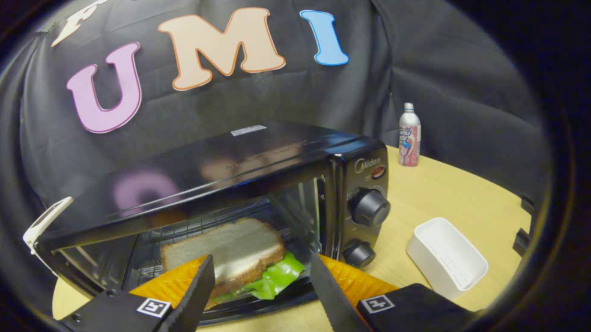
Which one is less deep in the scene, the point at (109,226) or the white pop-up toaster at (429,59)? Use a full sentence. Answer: This image doesn't seem to have a white pop-up toaster in it.
Tell me the distance from the viewpoint to the small bottle. Use a full sentence. Answer: The z-distance from the camera to the small bottle is 18.1 inches.
Which is closest to the camera between the black toaster oven at (260,154) and the point at (266,184)? Use a full sentence. Answer: Of the black toaster oven at (260,154) and the point at (266,184), the camera is closer to the point at (266,184).
